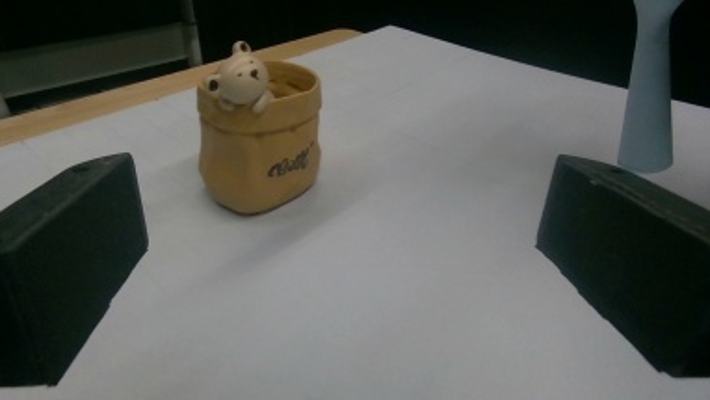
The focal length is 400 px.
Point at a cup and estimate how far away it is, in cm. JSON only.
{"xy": [259, 146], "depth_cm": 23.5}
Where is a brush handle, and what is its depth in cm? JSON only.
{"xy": [651, 82], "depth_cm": 24.1}
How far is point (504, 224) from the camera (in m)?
0.27
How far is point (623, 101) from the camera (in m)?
0.45
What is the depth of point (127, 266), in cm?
8.0
